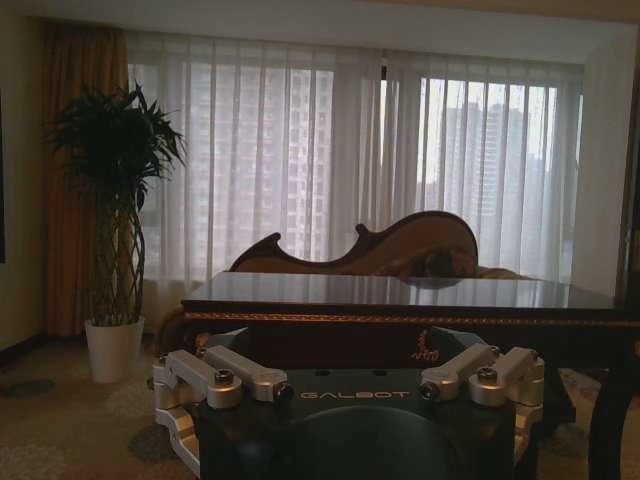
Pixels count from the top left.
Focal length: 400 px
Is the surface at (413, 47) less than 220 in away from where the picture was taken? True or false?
true
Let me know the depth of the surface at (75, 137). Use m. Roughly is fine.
around 2.15 m
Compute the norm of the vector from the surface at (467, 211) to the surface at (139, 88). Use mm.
around 2545 mm
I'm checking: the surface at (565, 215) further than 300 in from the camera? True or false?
false
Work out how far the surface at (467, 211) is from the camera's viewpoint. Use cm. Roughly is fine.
around 326 cm
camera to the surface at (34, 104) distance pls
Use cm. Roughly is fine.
around 270 cm
